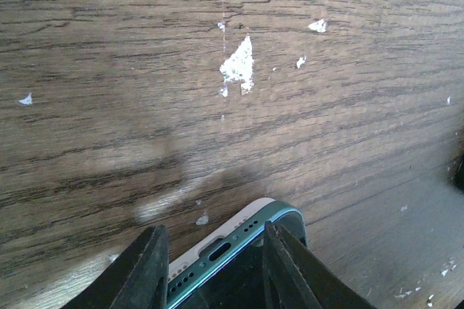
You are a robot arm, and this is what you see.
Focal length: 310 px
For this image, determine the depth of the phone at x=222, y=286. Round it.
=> 4 in
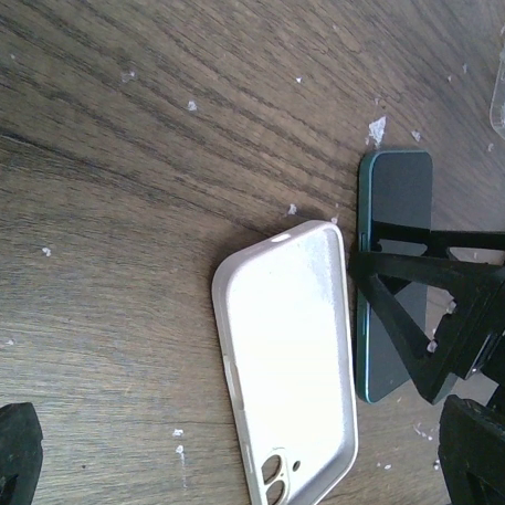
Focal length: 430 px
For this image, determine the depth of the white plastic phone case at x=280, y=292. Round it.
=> 8 in
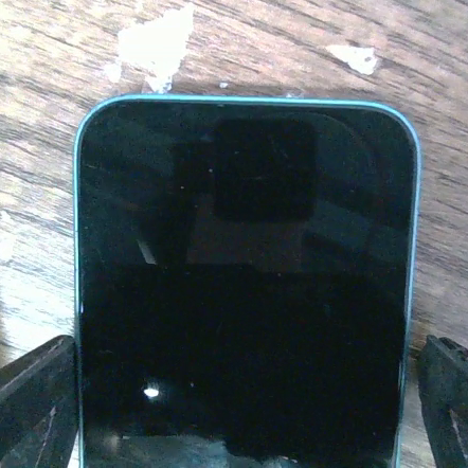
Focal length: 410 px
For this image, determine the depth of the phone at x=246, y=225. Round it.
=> 3 in
